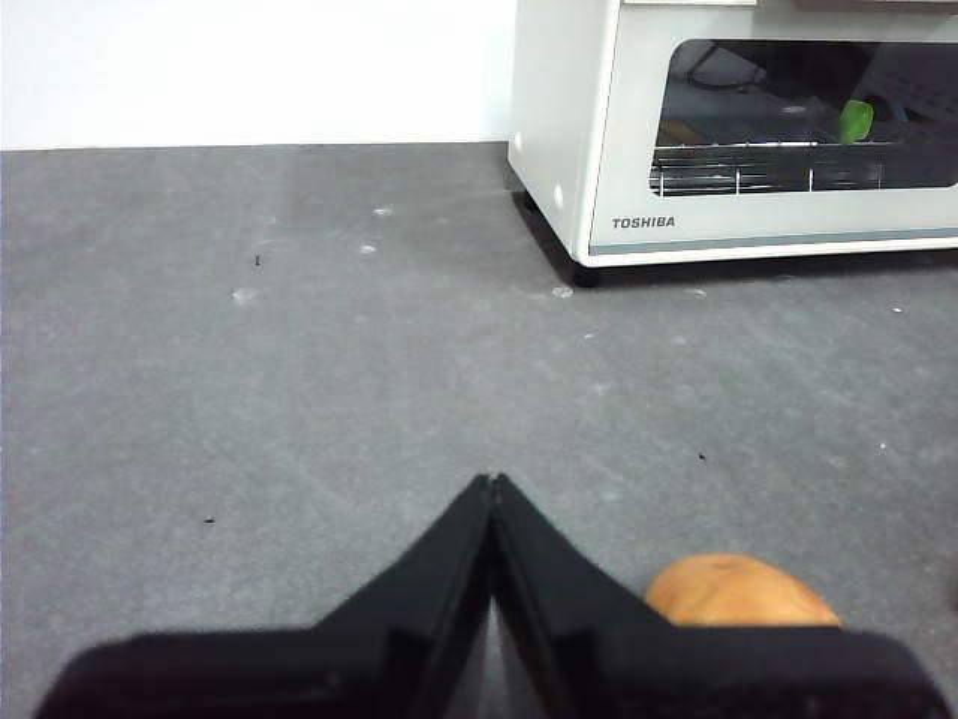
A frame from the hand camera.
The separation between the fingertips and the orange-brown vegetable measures 0.099 m.
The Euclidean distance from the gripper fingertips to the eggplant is 0.409 m.
